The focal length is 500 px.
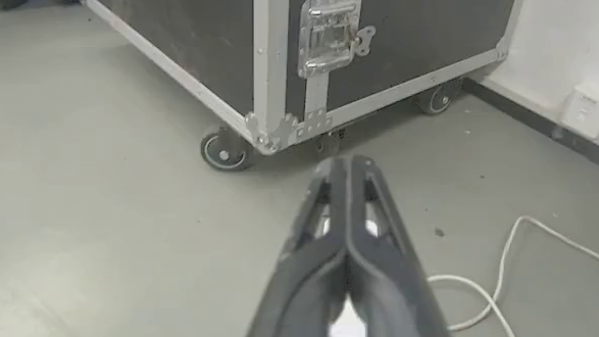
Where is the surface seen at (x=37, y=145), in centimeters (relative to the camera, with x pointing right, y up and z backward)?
(-53.7, 4.8, -108.4)

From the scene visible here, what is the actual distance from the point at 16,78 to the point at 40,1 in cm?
65.6

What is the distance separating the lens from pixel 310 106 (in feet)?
2.758

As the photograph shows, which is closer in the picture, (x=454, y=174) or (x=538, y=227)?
(x=538, y=227)

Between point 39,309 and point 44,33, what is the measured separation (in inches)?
44.55

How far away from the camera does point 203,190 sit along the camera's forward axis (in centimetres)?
97.6

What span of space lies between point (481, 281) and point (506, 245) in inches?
3.78

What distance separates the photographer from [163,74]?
1.383 m

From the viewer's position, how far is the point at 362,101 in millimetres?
929

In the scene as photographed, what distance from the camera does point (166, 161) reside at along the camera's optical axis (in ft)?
3.436

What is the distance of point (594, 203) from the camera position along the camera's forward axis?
3.185ft

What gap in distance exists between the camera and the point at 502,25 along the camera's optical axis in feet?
3.684

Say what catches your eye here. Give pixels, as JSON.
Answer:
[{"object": "white cable", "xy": [509, 332]}]

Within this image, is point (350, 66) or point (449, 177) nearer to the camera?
point (350, 66)

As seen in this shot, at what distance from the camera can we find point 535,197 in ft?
3.228

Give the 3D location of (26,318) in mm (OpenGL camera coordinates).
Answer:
(-373, -204, -732)

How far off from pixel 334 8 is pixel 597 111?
67.4 cm

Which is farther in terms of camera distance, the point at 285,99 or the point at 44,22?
the point at 44,22
